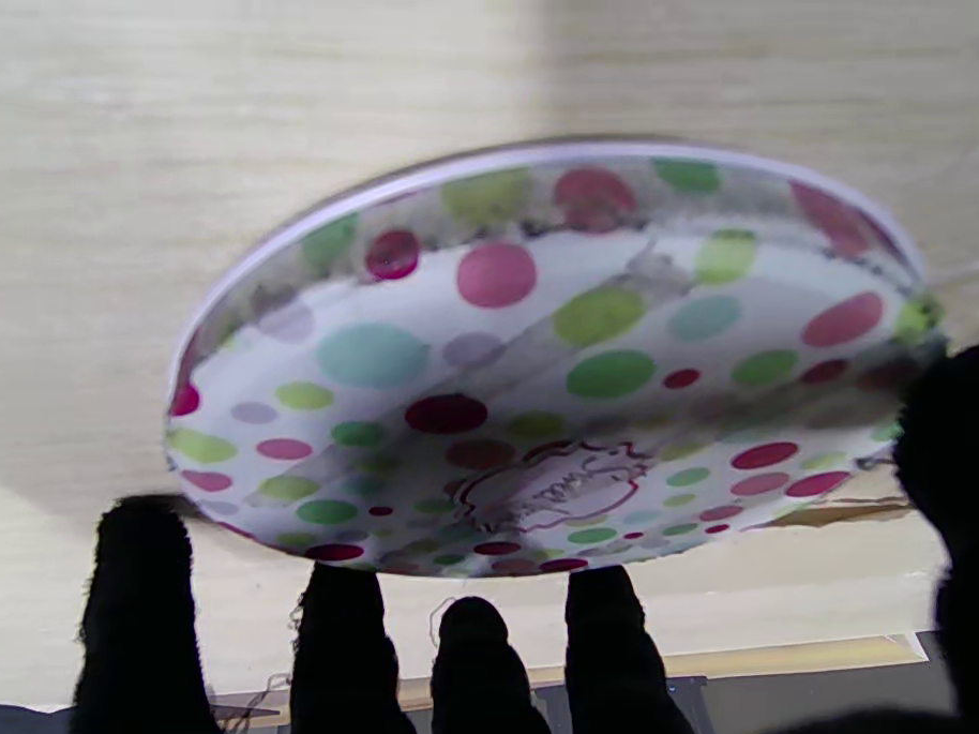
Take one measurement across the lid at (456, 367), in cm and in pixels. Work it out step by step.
True size ~ 9.9 cm
Opposite edges: (167, 405), (939, 305)
Size in the image = sqrt((939 - 167)**2 + (405 - 305)**2) = 778 px
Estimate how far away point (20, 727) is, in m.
0.459
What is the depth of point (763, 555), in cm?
21.6
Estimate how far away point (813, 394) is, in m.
0.077
